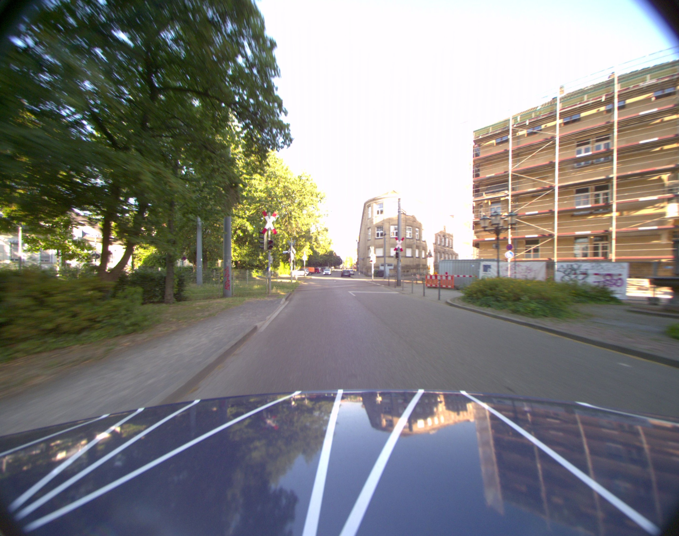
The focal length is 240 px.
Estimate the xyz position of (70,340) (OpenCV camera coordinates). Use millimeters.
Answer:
(-4482, 1151, 3960)

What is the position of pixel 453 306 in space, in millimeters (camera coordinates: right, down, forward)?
(4585, 1477, 9711)

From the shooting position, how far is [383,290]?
18.0 m

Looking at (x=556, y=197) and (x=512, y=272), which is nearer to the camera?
(x=512, y=272)

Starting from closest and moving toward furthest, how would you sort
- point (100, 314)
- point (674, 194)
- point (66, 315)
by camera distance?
point (66, 315), point (100, 314), point (674, 194)

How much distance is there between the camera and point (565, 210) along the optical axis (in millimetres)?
19122

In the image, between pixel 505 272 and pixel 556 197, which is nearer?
pixel 505 272

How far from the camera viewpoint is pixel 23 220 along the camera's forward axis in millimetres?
4834

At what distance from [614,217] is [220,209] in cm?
2721

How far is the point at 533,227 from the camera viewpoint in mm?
21552

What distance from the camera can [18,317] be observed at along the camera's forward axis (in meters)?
3.37

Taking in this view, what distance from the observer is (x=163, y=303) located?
9.24 m

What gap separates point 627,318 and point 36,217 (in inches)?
600

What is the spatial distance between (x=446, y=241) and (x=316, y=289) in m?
54.6

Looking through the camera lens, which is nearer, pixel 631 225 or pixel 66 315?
pixel 66 315

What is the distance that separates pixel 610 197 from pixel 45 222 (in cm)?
3115

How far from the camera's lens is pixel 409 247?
155 ft

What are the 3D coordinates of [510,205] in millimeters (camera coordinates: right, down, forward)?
(15867, -6097, 22354)

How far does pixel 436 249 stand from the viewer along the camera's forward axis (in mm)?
57436

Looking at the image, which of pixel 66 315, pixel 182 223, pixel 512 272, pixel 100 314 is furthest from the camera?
pixel 512 272

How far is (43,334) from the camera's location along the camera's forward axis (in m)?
3.69

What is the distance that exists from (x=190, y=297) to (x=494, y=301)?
13.9 m

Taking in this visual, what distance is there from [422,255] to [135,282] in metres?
50.0
